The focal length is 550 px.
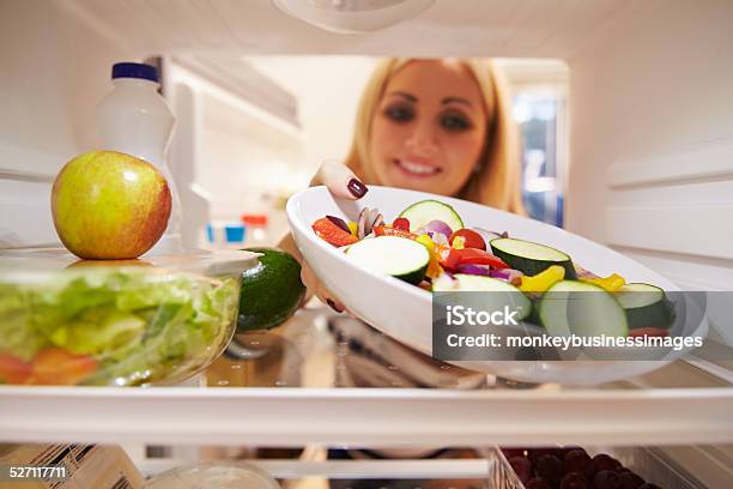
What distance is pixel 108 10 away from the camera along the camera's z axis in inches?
30.9

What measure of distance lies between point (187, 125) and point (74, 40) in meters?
0.32

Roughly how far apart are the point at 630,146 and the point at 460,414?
23.5 inches

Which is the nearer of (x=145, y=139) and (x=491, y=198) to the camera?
(x=145, y=139)

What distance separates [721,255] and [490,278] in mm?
320

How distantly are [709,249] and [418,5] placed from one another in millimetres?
471

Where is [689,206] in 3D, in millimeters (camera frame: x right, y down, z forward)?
(401, -47, 678)

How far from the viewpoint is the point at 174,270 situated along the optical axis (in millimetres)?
460

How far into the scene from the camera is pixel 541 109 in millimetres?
3088

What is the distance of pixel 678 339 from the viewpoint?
1.46 ft

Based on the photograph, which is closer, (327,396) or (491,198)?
(327,396)

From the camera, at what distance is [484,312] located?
44 cm

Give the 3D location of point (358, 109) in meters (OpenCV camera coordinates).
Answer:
(-0.02, -0.40, 1.63)

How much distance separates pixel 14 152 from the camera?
25.0 inches

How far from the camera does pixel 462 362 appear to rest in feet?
1.47

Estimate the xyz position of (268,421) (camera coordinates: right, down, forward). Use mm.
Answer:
(-73, 132, 409)

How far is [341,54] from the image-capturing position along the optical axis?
3.17 feet

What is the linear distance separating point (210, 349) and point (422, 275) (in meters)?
0.20

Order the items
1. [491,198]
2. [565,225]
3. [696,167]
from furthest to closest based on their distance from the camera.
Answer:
[491,198], [565,225], [696,167]

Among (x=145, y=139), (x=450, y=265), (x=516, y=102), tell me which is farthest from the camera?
(x=516, y=102)

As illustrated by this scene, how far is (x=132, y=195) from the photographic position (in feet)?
1.75

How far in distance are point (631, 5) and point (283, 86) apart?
6.74 feet

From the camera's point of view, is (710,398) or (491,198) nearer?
(710,398)
